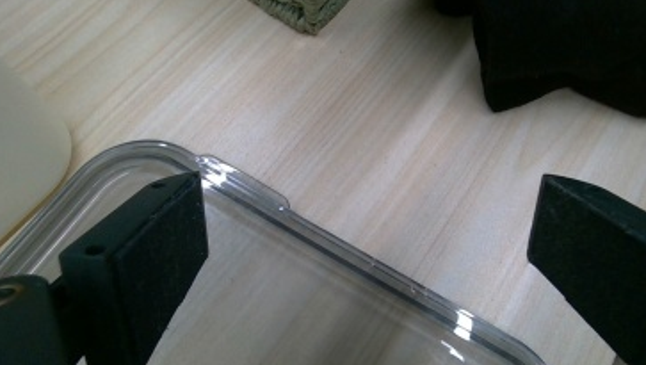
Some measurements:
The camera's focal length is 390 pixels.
Q1. Find the distance between the black cloth located at x=588, y=40 and the camera.
A1. 0.152 metres

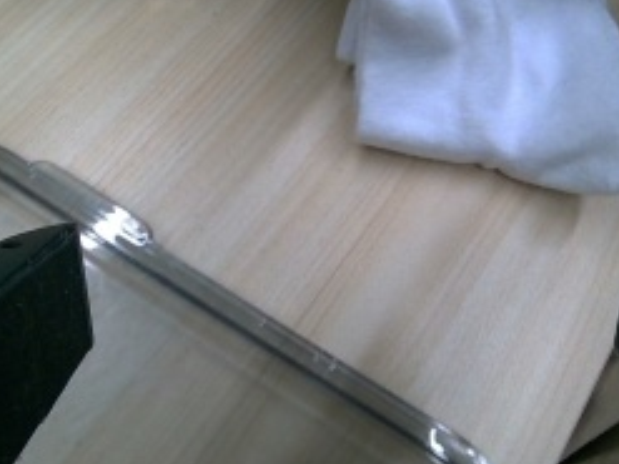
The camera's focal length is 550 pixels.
Q2. Find the distance between the sock located at x=499, y=66 and the camera.
A2. 0.158 metres

